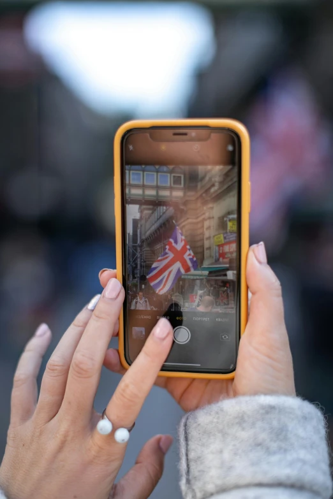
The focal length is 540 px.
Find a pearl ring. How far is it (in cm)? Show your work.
Location: (108, 427)
Edges: (98, 421), (129, 438)
Apparent span = sqrt((129 - 98)^2 + (438 - 421)^2) = 35 px
Actual span ≈ 1.8 cm
Depth = focal length * actual span / apparent span = 540 * 1.8 / 35 = 27.8 cm
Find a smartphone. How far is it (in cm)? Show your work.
Location: (183, 239)
Edges: (179, 121), (189, 375)
Apparent span = sqrt((189 - 179)^2 + (375 - 121)^2) = 254 px
Actual span ≈ 15.7 cm
Depth = focal length * actual span / apparent span = 540 * 15.7 / 254 = 33.4 cm
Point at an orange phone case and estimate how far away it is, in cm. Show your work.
Location: (244, 222)
Edges: (183, 120), (192, 376)
Apparent span = sqrt((192 - 183)^2 + (376 - 120)^2) = 256 px
Actual span ≈ 15.4 cm
Depth = focal length * actual span / apparent span = 540 * 15.4 / 256 = 32.5 cm
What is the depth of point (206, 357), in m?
0.33
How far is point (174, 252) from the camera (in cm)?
33.5
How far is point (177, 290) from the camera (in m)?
0.34
